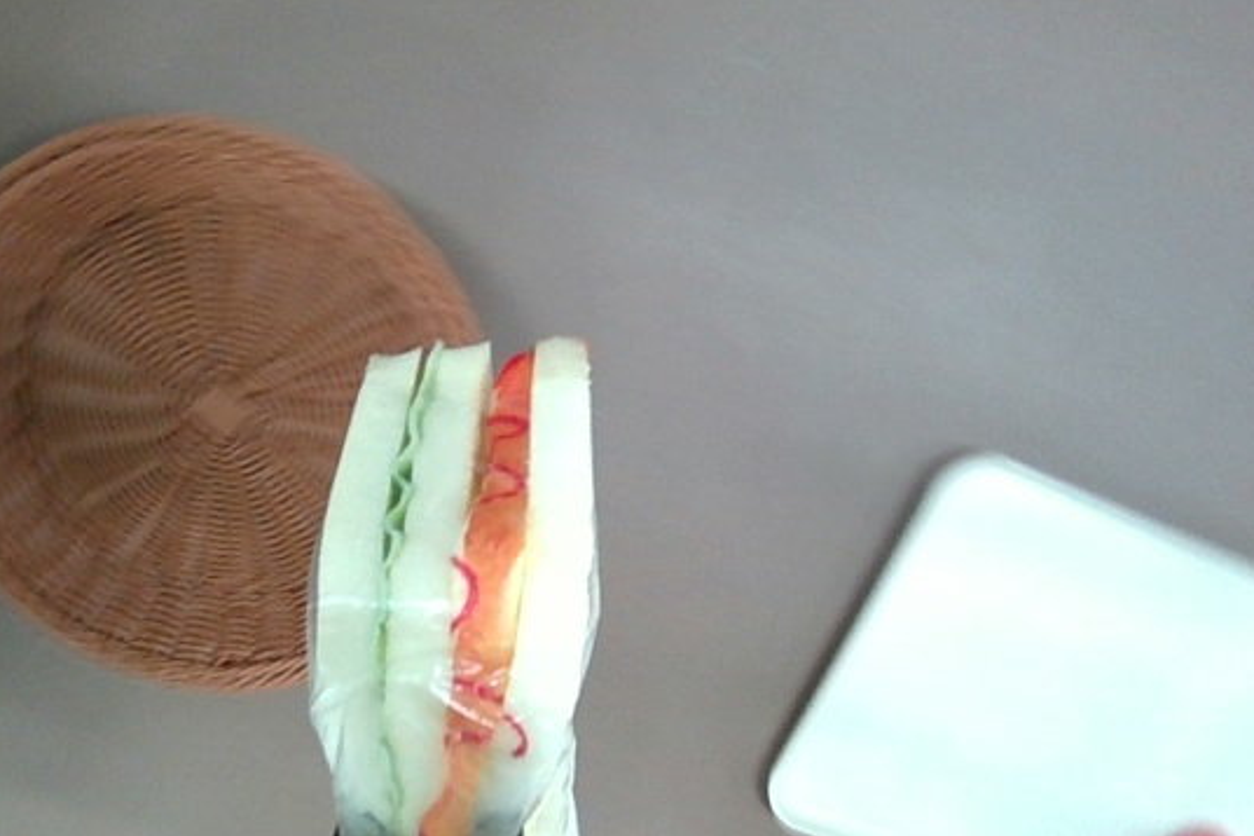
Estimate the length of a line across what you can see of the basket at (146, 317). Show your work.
True size ≈ 27.9 cm
Opposite edges: (36, 617), (283, 141)
Size in the image = √((283 − 36)² + (617 − 141)²) = 536 px
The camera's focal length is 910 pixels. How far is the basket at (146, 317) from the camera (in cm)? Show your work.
Depth = focal length × true size ÷ size in the image = 910 × 27.9 ÷ 536 = 47.4 cm
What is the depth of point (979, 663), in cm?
55.3
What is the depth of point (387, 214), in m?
0.430
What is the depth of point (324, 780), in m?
0.569
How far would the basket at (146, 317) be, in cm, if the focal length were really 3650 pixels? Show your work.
Depth = focal length × true size ÷ size in the image = 3650 × 27.9 ÷ 536 = 190.0 cm
